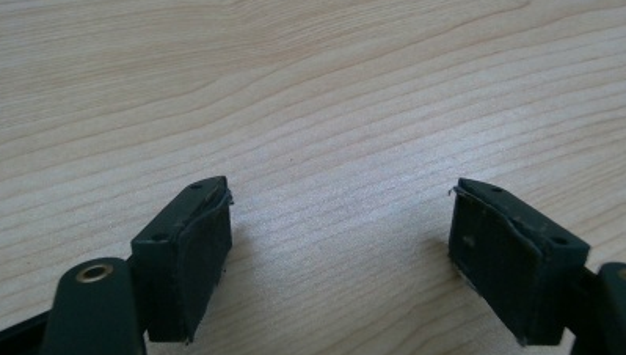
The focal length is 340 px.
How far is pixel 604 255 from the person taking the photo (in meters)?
0.110

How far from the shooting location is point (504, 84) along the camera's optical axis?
0.145 m

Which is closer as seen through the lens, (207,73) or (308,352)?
(308,352)

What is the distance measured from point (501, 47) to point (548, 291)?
128 millimetres

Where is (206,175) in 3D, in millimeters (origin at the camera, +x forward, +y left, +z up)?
(121, 38, 1)

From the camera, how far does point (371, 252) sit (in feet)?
0.360

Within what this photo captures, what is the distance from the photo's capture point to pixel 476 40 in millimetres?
157

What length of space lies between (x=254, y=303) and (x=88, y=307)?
0.178 ft

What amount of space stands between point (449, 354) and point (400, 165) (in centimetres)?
6.2

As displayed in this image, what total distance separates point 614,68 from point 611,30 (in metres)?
0.026

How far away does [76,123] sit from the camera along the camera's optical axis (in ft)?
0.423

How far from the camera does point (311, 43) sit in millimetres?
153

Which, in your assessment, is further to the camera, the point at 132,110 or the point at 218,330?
the point at 132,110

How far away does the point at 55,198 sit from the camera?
11.4 centimetres

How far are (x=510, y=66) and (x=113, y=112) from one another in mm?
167

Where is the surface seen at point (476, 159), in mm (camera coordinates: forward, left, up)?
(127, -61, 7)

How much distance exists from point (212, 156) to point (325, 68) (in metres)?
0.061

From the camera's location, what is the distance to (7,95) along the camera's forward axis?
0.134 m

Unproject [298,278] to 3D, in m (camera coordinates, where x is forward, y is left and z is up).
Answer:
(0.105, 0.004, -0.031)

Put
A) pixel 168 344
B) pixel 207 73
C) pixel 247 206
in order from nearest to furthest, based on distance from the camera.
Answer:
pixel 168 344, pixel 247 206, pixel 207 73

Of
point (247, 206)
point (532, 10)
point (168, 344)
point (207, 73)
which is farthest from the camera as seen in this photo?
point (532, 10)

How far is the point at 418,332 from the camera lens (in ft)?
0.325

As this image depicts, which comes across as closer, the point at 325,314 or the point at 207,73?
the point at 325,314
